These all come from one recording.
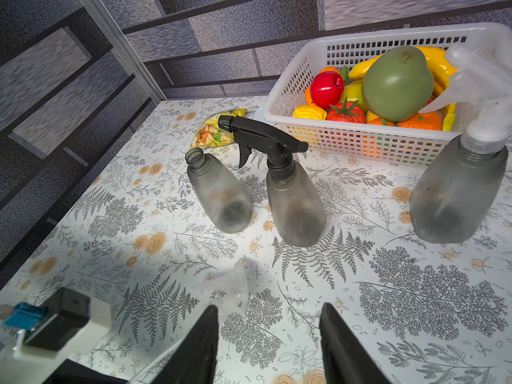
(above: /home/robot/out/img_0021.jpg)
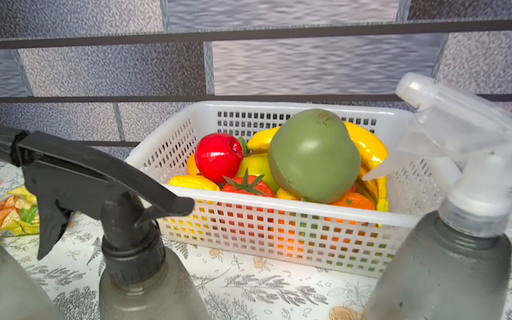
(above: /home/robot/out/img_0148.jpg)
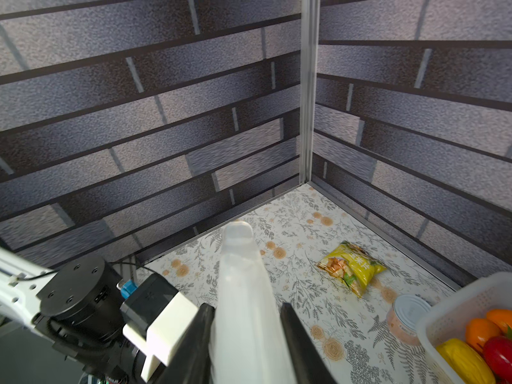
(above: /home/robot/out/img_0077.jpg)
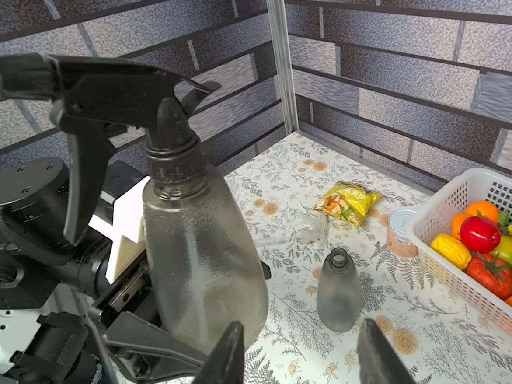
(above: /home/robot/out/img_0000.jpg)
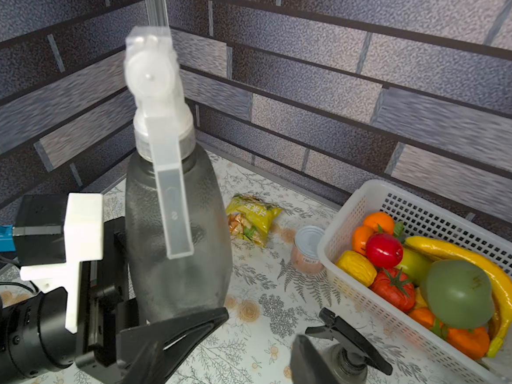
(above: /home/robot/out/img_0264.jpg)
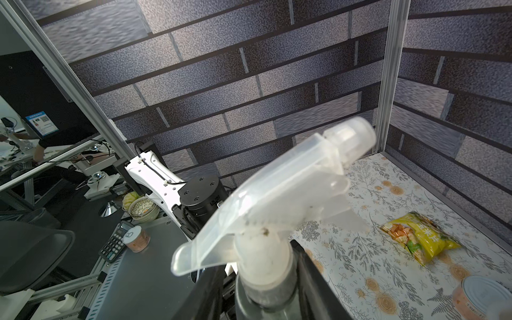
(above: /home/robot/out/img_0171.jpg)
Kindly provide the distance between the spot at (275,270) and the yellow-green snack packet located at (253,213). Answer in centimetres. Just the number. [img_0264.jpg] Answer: 12.6
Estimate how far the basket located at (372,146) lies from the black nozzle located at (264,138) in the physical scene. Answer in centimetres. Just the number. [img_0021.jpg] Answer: 22.8
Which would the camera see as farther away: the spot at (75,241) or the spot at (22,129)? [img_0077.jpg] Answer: spot at (75,241)
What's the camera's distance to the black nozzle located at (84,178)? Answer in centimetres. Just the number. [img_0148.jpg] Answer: 12.0
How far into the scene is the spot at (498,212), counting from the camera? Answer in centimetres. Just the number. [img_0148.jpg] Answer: 17.7
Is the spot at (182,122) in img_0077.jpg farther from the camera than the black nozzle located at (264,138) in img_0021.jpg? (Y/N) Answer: Y
